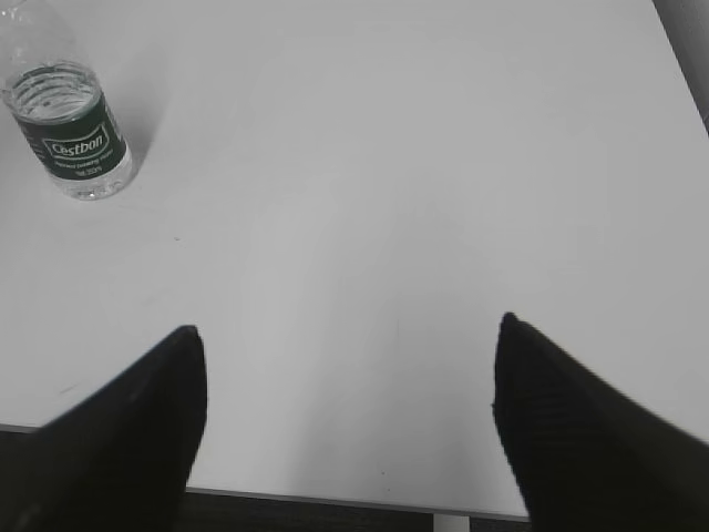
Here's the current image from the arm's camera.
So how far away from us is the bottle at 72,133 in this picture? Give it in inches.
Approximately 14.2 inches

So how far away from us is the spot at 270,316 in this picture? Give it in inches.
Approximately 14.4 inches

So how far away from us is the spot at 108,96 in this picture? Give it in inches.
Approximately 19.0 inches

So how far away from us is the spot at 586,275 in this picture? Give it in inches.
Approximately 15.5 inches

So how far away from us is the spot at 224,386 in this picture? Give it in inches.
Approximately 13.2 inches

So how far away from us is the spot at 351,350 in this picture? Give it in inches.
Approximately 13.9 inches

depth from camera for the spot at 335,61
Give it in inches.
Approximately 20.6 inches

